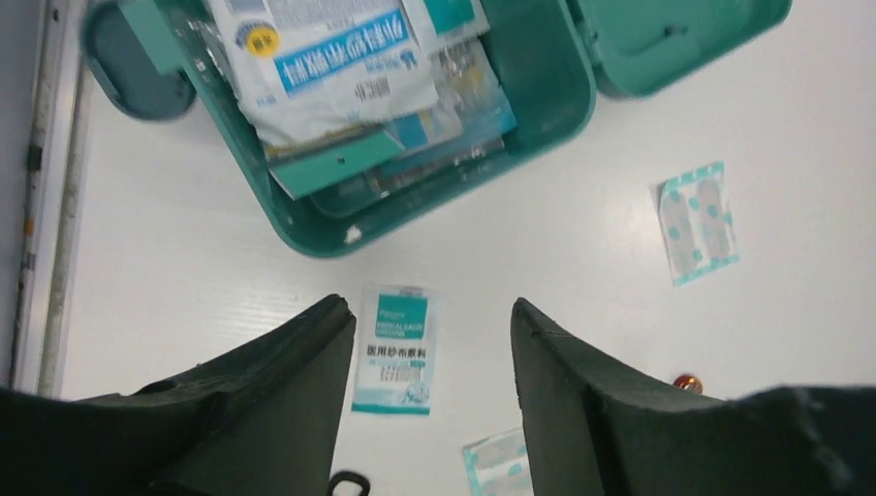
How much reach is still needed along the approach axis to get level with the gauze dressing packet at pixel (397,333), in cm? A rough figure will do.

8

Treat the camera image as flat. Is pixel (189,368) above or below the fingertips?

Below.

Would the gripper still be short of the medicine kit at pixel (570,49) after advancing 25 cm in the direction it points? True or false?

False.

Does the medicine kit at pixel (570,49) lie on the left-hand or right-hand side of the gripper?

right

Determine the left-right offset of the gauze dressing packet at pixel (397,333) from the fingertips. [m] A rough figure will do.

left by 0.03

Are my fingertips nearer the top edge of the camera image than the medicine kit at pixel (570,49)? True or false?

False.

